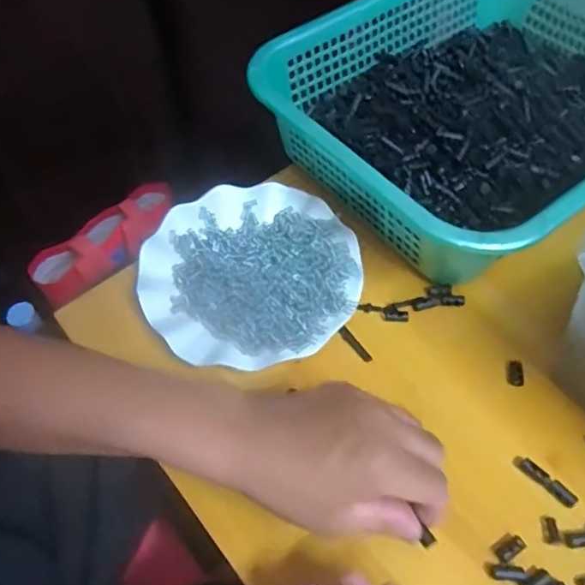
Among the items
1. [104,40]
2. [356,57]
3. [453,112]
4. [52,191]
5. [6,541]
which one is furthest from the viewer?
[52,191]

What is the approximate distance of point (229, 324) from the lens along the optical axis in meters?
0.456

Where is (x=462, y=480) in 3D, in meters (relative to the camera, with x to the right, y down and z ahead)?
(0.116, 0.128, 0.409)

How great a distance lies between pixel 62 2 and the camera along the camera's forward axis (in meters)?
0.654

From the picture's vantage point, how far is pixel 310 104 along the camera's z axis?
0.585 m

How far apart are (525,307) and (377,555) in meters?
0.231

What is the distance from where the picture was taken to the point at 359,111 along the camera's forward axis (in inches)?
21.51

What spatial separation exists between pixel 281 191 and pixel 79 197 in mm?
540

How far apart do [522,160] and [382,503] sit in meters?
0.321

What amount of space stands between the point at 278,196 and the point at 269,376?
179mm

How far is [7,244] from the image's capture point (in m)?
0.929

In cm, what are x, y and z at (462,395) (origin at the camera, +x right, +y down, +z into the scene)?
(12.7, 7.7, 44.7)

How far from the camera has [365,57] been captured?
60.0 cm

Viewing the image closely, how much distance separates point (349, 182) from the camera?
0.493 meters

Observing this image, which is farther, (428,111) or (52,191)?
(52,191)

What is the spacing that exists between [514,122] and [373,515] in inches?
14.52

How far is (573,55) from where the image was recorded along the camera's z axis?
64.2cm

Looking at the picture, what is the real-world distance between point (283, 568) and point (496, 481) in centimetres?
15.6

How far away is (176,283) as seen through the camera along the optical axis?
0.481m

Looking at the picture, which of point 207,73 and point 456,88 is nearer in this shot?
point 456,88

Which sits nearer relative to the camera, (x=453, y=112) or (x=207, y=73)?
(x=453, y=112)

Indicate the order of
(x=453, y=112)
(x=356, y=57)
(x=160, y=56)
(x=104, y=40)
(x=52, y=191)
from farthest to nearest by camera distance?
(x=52, y=191), (x=160, y=56), (x=104, y=40), (x=356, y=57), (x=453, y=112)

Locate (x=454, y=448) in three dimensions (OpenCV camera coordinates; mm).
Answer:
(114, 110, 421)
